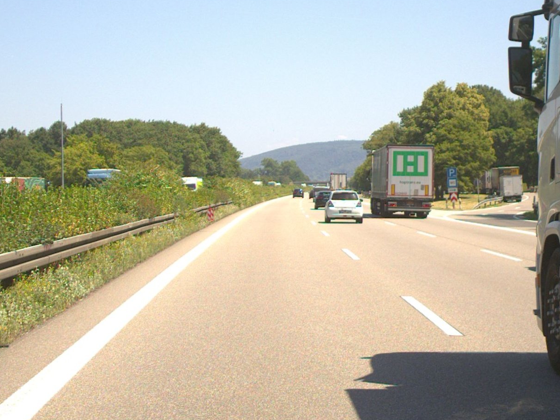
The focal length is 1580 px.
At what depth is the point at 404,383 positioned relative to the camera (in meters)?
12.5

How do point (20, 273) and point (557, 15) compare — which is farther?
point (20, 273)

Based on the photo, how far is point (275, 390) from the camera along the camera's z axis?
1194 cm

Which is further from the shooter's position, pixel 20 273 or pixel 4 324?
pixel 20 273

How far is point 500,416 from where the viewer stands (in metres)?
10.7

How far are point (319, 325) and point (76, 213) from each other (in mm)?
8526

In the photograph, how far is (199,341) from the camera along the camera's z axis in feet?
51.1

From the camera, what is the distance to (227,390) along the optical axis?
11928 millimetres

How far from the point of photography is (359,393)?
38.8ft

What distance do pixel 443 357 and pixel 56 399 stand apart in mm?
4082

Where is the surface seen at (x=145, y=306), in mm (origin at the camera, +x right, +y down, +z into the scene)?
(-1705, 1212, 20029)

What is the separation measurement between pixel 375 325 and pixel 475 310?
9.41 ft

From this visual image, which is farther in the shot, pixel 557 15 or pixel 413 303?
pixel 413 303

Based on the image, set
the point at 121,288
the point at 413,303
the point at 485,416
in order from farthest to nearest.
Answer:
1. the point at 121,288
2. the point at 413,303
3. the point at 485,416

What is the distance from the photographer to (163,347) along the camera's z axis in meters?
15.0

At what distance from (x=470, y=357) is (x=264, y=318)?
4376 mm

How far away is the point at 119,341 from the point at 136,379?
9.52 feet

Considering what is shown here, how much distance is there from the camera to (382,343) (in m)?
15.6

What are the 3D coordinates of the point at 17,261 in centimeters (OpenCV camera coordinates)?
(-308, 60, 1855)

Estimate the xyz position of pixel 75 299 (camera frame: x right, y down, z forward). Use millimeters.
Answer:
(-2610, 1130, 20140)

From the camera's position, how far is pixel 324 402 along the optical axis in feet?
37.1

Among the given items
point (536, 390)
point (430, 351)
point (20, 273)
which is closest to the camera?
point (536, 390)

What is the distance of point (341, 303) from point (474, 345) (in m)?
5.37
